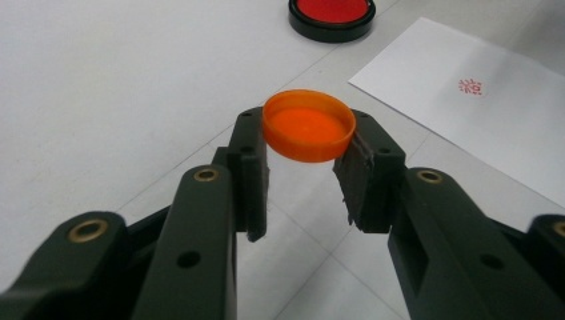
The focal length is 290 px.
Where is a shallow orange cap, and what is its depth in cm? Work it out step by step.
Position in the image: (308, 120)
Edges: (263, 126), (355, 126)
Apparent size = 355 - 263 = 92 px
Real size ≈ 2.5 cm
Distance = focal length * real size / apparent size = 290 * 2.5 / 92 = 7.9 cm
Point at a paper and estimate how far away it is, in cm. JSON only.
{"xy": [469, 88], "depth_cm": 19.6}
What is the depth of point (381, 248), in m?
0.138
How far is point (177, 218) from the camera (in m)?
0.053
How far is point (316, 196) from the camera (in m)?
0.153
